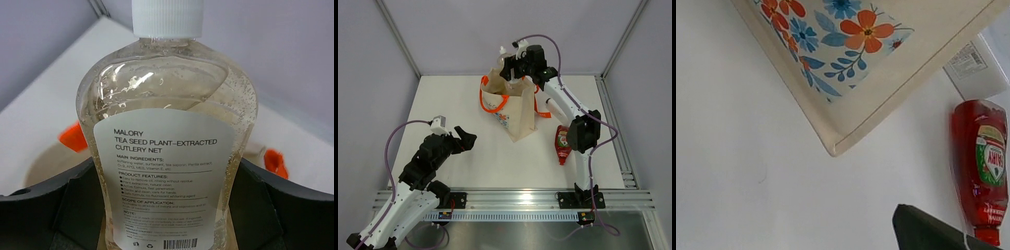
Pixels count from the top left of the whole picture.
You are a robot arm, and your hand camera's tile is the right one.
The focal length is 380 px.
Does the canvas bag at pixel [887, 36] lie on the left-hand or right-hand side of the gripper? Right
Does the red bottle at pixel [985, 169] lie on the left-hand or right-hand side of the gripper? Right
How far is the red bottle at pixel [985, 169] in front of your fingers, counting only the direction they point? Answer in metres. 0.249 metres
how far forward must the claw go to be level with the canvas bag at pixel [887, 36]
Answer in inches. 7.5 inches
